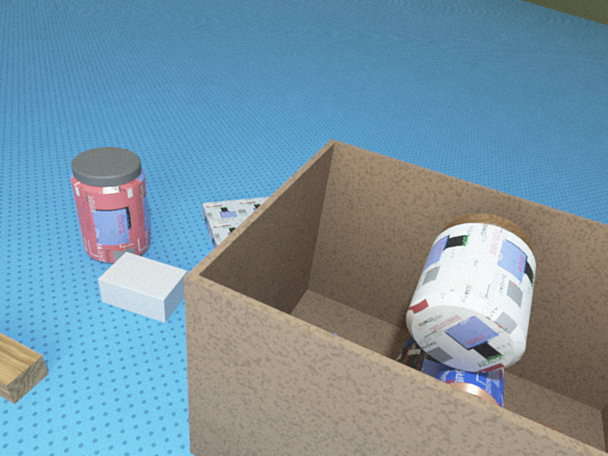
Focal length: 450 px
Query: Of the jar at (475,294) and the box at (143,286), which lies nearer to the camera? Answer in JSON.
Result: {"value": "jar"}
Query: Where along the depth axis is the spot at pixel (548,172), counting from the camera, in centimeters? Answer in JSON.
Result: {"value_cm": 102.4}
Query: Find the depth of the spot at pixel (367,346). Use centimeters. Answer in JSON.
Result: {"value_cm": 54.2}
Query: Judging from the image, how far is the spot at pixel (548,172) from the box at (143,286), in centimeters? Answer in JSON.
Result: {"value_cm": 91.6}
